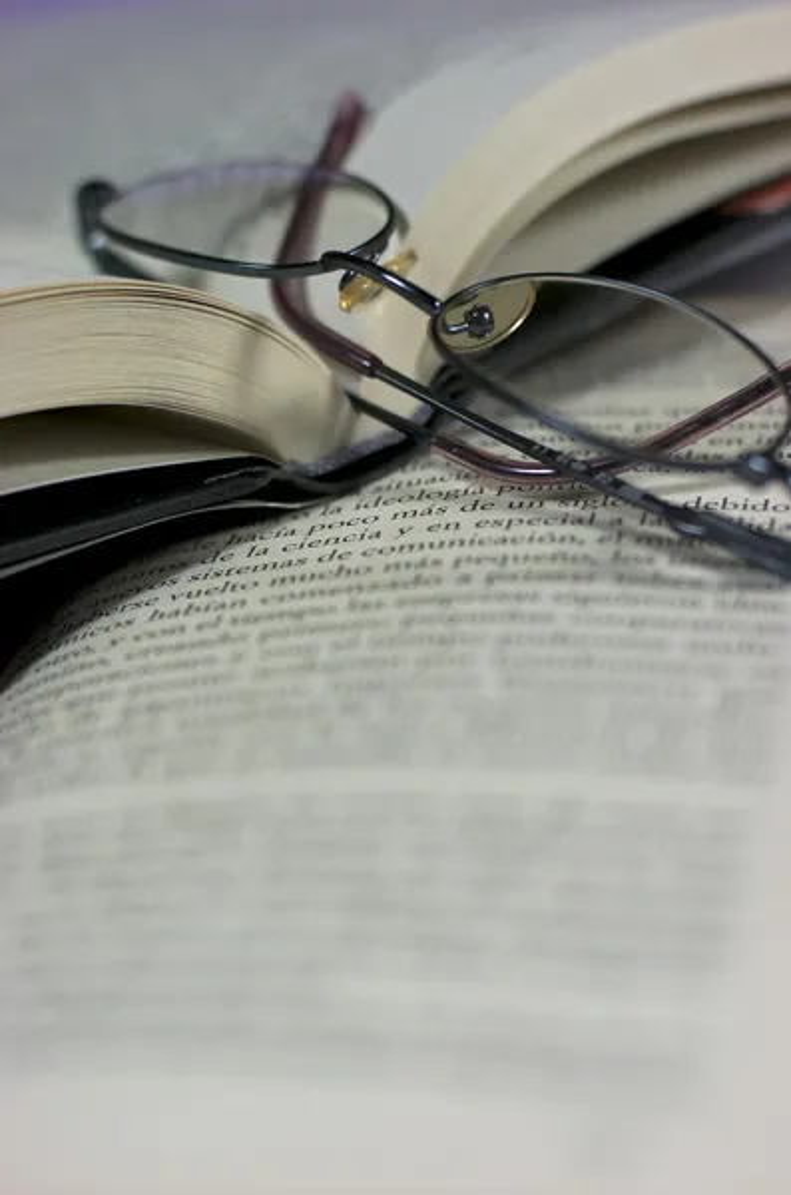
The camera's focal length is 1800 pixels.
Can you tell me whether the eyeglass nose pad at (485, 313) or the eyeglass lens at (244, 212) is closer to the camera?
the eyeglass nose pad
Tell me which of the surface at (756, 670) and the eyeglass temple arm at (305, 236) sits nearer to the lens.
the surface at (756, 670)
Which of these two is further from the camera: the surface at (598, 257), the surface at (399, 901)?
the surface at (598, 257)
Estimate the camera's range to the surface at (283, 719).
around 211 mm
